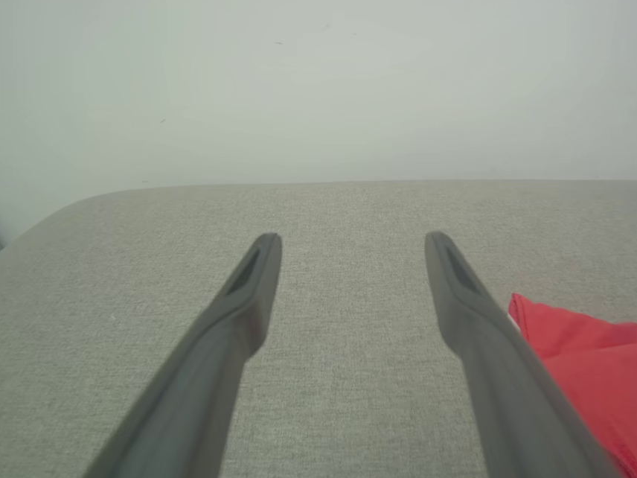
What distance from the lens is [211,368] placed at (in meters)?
0.07

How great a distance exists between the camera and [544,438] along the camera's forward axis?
0.05 metres

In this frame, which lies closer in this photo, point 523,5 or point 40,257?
point 40,257

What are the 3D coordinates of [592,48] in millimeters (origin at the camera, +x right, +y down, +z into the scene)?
(437, -305, 509)

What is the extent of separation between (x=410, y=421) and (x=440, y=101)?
1.722 ft

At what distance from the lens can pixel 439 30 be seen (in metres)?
0.52

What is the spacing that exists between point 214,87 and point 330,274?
444 mm

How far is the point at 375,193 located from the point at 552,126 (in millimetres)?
393

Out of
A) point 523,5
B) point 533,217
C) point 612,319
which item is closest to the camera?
point 612,319

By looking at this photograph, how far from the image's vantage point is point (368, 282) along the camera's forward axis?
11.97 inches

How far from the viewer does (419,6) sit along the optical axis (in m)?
0.51

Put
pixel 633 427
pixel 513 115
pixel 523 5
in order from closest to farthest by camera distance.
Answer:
pixel 633 427 → pixel 523 5 → pixel 513 115

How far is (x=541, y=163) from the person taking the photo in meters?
0.62

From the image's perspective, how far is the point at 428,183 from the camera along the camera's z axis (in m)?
0.47

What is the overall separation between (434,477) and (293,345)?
0.382ft

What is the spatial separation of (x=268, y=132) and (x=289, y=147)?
4.3 cm

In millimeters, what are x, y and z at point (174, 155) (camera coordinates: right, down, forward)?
(-259, -152, 689)

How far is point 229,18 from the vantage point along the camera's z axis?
550 mm

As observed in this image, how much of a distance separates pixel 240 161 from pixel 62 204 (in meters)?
0.38

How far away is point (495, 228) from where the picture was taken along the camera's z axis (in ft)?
1.16

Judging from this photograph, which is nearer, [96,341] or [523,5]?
[96,341]

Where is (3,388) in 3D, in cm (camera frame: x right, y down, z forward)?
(-20.2, 9.6, 25.7)
